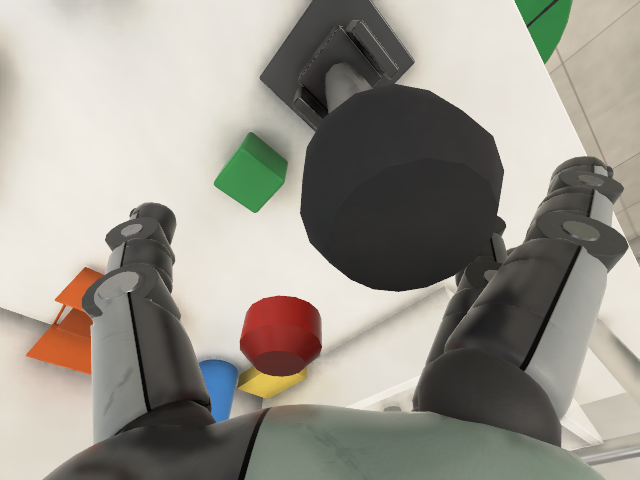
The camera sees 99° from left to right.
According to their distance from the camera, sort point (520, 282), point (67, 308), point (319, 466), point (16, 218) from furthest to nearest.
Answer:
point (67, 308) → point (16, 218) → point (520, 282) → point (319, 466)

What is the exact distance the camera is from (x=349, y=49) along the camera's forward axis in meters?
0.187

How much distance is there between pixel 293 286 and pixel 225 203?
0.165 m

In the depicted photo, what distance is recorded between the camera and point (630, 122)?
118.3 centimetres

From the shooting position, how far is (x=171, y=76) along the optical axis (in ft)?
0.811

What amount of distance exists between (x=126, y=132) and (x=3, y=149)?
13.4 centimetres

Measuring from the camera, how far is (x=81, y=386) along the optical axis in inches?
18.48

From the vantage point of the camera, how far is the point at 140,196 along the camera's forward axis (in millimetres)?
322

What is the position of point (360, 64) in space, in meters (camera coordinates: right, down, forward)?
(0.028, -0.123, 0.193)

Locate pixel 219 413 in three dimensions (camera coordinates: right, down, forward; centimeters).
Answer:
(-17.8, 30.7, 48.8)

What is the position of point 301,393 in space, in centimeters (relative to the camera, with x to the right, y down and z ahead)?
(-3.6, 29.9, 53.6)

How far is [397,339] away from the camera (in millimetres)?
438

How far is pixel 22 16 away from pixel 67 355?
474 millimetres

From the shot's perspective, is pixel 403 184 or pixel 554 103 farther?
pixel 554 103

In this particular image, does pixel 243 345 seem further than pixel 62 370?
No

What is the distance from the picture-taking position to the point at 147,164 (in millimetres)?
298

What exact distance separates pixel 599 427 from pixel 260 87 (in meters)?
2.071

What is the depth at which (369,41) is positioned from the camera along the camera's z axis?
156 mm

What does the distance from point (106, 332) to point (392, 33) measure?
0.866 ft

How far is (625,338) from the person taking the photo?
1.742 feet

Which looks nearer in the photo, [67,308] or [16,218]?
[16,218]

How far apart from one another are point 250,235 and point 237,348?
28.2 cm

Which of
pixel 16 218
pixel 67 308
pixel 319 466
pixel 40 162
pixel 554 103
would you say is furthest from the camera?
pixel 67 308
